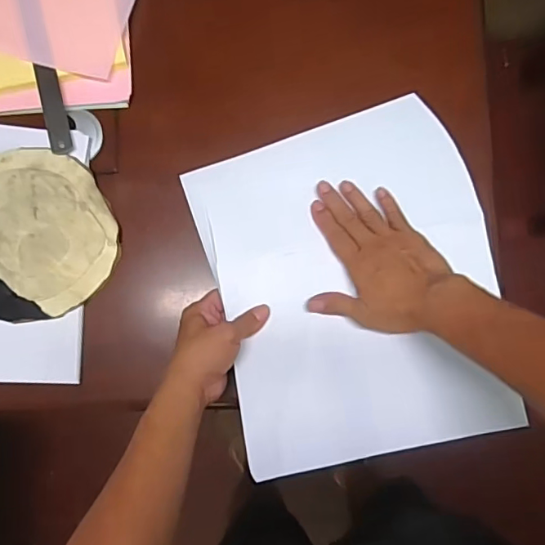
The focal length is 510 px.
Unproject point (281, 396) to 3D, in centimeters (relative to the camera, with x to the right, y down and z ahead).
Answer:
(0.8, 12.0, 49.3)

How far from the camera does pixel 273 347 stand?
50.1 centimetres

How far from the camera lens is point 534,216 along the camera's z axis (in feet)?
4.462

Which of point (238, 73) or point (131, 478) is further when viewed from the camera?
point (238, 73)

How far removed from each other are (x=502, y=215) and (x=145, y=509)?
1293mm

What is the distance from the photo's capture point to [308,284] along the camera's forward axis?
1.719 feet

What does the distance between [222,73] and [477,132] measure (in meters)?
0.291

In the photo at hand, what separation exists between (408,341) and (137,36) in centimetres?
44.7

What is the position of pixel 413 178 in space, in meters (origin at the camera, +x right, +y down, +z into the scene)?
(0.152, -0.103, 0.561)

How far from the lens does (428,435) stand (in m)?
0.487

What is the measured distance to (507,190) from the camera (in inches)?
54.47

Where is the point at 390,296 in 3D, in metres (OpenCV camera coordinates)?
(0.109, 0.021, 0.478)

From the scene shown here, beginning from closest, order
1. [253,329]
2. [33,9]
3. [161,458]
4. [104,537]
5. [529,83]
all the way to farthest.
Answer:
[104,537] < [161,458] < [253,329] < [33,9] < [529,83]

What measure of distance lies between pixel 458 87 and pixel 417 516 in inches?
16.98

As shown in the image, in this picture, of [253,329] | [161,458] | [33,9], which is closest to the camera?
[161,458]

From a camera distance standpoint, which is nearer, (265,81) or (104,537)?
(104,537)

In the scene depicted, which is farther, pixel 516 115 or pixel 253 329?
pixel 516 115

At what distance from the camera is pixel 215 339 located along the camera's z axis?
46.7 cm

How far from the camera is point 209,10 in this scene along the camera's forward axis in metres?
0.587

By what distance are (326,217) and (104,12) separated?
342 millimetres

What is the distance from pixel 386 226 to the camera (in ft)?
1.703

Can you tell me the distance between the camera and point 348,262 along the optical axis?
51.0 centimetres

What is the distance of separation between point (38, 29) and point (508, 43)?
1.180 metres
